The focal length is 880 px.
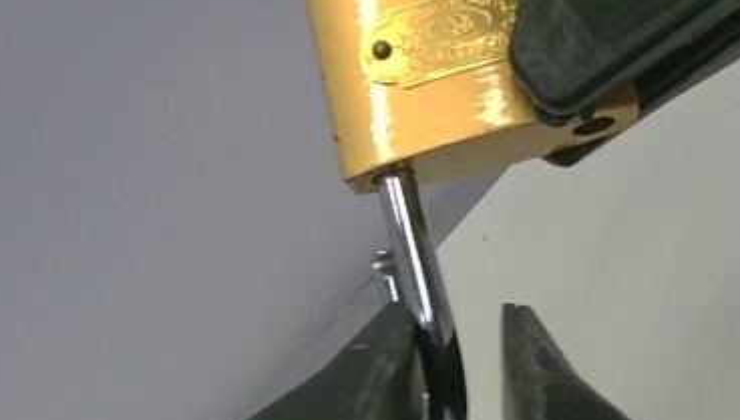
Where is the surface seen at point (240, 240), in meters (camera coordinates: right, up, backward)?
(-0.093, -0.023, -0.668)

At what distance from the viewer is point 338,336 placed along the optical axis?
725 millimetres

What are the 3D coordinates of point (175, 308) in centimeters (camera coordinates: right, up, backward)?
(-13.5, -7.1, -64.8)

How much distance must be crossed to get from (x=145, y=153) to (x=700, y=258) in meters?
0.388

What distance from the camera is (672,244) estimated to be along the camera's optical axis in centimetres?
61.2

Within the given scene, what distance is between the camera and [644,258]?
617mm

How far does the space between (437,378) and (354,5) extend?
0.060 metres

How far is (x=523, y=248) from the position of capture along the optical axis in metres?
0.689

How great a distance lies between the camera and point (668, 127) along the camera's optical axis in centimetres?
71.1

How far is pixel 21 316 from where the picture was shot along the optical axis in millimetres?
585

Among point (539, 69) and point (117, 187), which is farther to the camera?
point (117, 187)

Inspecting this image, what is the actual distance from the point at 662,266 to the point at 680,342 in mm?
72

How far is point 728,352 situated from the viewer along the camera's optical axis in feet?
1.713

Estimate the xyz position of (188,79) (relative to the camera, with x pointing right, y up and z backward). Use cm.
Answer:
(-12.1, 8.9, -61.8)

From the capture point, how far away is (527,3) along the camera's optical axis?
129mm

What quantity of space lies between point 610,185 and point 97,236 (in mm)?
384

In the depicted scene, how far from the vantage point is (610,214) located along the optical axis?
2.192 feet

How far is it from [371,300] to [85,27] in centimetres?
30.6

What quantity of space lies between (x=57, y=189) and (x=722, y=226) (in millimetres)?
449

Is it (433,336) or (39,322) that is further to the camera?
(39,322)
